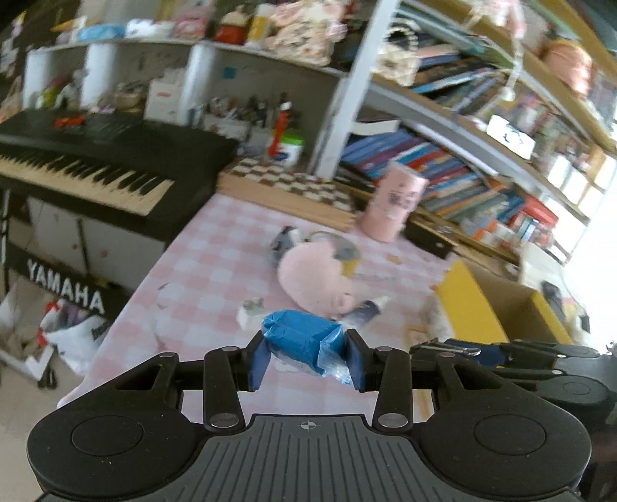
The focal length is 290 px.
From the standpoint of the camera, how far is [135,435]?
0.05 metres

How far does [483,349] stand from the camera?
19.0cm

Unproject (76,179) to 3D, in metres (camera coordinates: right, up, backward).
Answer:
(-0.452, 0.167, -0.405)

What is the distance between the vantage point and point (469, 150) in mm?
734

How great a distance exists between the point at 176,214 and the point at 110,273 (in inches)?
31.90

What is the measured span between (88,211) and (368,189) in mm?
634

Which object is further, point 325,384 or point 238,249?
point 238,249

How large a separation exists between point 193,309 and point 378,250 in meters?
0.38

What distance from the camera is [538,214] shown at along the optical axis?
0.75 metres

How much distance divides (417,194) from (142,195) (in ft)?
1.71

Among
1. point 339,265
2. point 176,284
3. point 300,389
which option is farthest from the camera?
point 339,265

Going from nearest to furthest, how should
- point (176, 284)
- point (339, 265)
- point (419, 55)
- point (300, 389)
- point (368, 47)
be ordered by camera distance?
1. point (300, 389)
2. point (176, 284)
3. point (339, 265)
4. point (368, 47)
5. point (419, 55)

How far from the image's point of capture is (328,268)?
35.5 cm

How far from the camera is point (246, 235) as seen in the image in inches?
18.15

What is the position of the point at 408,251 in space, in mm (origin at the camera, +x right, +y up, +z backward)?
(219, 32, -614)

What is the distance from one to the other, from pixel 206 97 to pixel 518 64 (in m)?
0.87

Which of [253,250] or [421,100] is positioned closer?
[253,250]

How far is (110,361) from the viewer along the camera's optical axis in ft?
0.73

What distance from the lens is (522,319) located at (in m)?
0.44

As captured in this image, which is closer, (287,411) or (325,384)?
(287,411)

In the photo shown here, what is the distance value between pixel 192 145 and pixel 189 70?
22.9 cm

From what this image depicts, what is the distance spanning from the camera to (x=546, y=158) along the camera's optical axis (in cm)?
57.2

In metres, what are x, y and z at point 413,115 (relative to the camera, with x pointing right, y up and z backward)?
(0.302, 0.437, -0.720)
